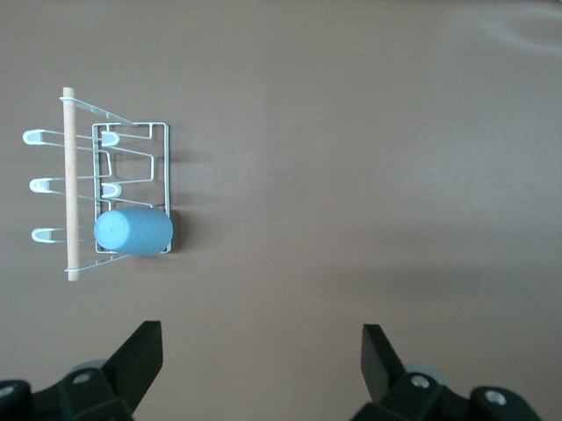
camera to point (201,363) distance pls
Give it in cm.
61.5 centimeters
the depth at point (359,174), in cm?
58.7 centimeters
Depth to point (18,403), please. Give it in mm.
94 millimeters
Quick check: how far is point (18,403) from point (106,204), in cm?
57.2 centimeters
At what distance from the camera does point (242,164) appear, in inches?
23.4 inches
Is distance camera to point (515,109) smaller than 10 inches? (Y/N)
N
